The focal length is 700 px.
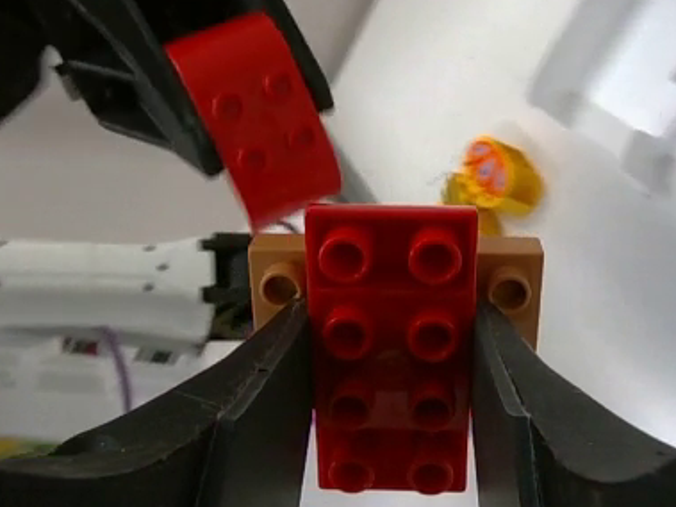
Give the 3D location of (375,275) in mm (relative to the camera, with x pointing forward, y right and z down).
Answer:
(131, 7, 4)

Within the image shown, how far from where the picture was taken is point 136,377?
87.8 centimetres

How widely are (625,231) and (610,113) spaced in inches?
3.28

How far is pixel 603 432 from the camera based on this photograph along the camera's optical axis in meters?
0.077

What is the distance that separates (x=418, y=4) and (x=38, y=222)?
0.487 meters

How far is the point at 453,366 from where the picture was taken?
134mm

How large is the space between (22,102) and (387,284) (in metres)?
0.288

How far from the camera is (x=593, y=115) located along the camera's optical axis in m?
0.454

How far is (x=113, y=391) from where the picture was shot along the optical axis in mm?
836

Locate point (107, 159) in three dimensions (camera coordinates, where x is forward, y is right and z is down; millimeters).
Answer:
(808, -253, -105)

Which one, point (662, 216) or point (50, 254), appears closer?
point (662, 216)

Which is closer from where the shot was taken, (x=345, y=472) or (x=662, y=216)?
(x=345, y=472)

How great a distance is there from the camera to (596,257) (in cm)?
42.9

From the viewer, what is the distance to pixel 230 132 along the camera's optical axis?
0.201m

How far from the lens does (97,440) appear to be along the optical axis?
80 millimetres

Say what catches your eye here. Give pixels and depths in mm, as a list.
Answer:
- brown plate (514, 281): 145 mm

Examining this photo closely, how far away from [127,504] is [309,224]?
76mm

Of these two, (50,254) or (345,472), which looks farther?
(50,254)
